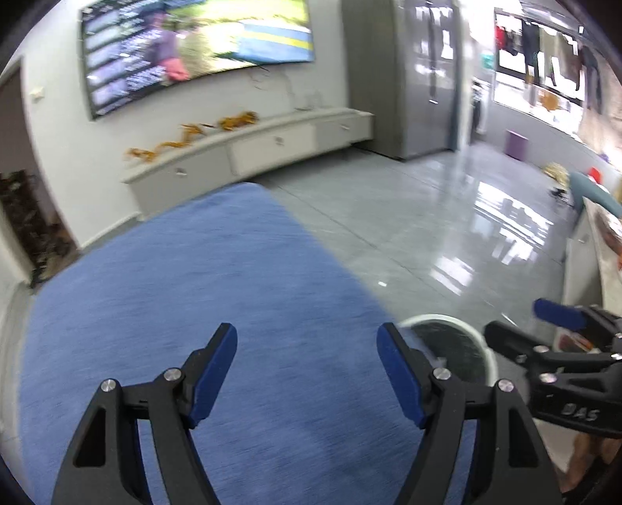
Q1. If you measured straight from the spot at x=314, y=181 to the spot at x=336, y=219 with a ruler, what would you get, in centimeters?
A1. About 49.3 centimeters apart.

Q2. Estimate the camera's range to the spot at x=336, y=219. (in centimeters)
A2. About 118.3 centimeters.

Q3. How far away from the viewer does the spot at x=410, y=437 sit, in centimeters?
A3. Looks like 12.8 centimeters.

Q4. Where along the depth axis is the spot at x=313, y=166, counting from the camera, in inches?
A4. It's roughly 68.7 inches from the lens.

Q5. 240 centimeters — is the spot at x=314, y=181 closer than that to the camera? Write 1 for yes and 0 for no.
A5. 1

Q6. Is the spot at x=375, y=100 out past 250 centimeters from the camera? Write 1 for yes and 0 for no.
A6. 0

